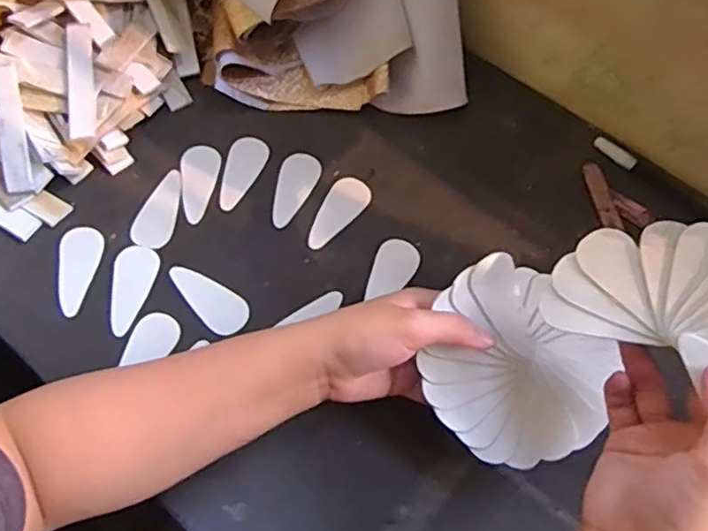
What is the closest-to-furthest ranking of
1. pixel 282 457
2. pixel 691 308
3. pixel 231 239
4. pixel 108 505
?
pixel 691 308, pixel 108 505, pixel 282 457, pixel 231 239

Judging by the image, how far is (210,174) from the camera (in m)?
0.504

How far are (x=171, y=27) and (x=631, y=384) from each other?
461 mm

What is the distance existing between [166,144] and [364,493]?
1.043 ft

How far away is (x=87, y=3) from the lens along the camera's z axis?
0.509m

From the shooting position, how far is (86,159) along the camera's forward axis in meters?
0.493

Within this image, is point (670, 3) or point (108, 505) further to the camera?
point (670, 3)

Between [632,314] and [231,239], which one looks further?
[231,239]

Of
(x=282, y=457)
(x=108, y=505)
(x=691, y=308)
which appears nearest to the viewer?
(x=691, y=308)

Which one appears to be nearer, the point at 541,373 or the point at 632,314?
the point at 632,314

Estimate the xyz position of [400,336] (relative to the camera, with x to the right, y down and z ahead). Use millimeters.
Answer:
(27, 41, 362)

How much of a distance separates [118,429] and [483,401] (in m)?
0.226

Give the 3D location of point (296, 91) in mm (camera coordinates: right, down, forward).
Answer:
(-50, -151, 539)

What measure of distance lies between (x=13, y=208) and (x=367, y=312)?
29.7cm

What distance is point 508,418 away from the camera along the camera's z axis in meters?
0.400

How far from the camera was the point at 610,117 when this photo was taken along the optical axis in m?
0.537

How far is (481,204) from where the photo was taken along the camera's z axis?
0.516 m

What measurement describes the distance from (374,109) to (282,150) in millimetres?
89

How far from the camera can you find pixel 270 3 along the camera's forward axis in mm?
485

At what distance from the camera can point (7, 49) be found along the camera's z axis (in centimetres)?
49.3

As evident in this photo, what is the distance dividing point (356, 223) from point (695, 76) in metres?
0.269

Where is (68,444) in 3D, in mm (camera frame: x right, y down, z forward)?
(-167, 105, 355)

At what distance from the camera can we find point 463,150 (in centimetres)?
53.2
